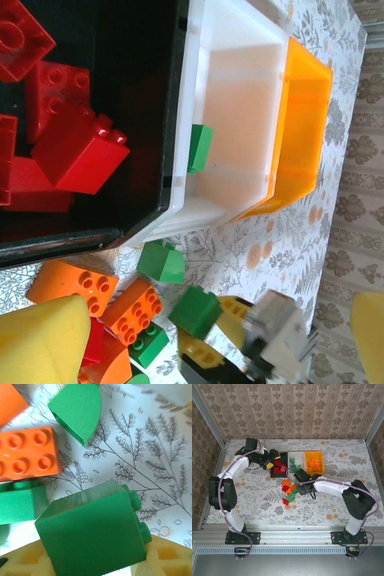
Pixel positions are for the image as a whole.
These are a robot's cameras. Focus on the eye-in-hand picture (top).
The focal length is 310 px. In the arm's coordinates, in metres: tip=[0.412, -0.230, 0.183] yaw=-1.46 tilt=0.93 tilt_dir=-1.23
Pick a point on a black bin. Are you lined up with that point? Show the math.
Black bin: pixel (169, 113)
Where the gripper would land if it went straight down: (20, 216)
Offset right in the picture ≈ 0.065 m
Offset up in the picture ≈ 0.055 m
Picture right, in the arm's axes = (cos(yaw), sin(yaw)) = (cos(-1.46), sin(-1.46)) = (0.111, -0.994)
Picture up, in the arm's axes = (-sin(yaw), cos(yaw)) = (0.994, 0.111)
Move = offset right × picture right + offset up × picture up = 0.065 × (0.111, -0.994) + 0.055 × (0.994, 0.111) = (0.062, -0.059) m
Target = tip + move = (0.412, -0.230) + (0.062, -0.059) = (0.474, -0.289) m
Length of the move = √(0.062² + (-0.059)²) = 0.086 m
Lined up (within 0.02 m)? 0.086 ≥ 0.02, so no
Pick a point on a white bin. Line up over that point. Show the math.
White bin: pixel (235, 105)
Where the gripper would land if it went straight down: (20, 216)
Offset right in the picture ≈ 0.186 m
Offset up in the picture ≈ 0.060 m
Picture right, in the arm's axes = (cos(yaw), sin(yaw)) = (cos(-1.46), sin(-1.46)) = (0.111, -0.994)
Picture up, in the arm's axes = (-sin(yaw), cos(yaw)) = (0.994, 0.111)
Move = offset right × picture right + offset up × picture up = 0.186 × (0.111, -0.994) + 0.060 × (0.994, 0.111) = (0.080, -0.178) m
Target = tip + move = (0.412, -0.230) + (0.080, -0.178) = (0.492, -0.408) m
Length of the move = √(0.080² + (-0.178)²) = 0.195 m
Already lined up (within 0.02 m)? 0.195 ≥ 0.02, so no
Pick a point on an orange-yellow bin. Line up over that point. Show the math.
Orange-yellow bin: pixel (304, 130)
Where the gripper would land if it went straight down: (20, 216)
Offset right in the picture ≈ 0.303 m
Offset up in the picture ≈ 0.032 m
Picture right, in the arm's axes = (cos(yaw), sin(yaw)) = (cos(-1.46), sin(-1.46)) = (0.111, -0.994)
Picture up, in the arm's axes = (-sin(yaw), cos(yaw)) = (0.994, 0.111)
Move = offset right × picture right + offset up × picture up = 0.303 × (0.111, -0.994) + 0.032 × (0.994, 0.111) = (0.065, -0.298) m
Target = tip + move = (0.412, -0.230) + (0.065, -0.298) = (0.477, -0.528) m
Length of the move = √(0.065² + (-0.298)²) = 0.305 m
Already lined up (within 0.02 m)? 0.305 ≥ 0.02, so no
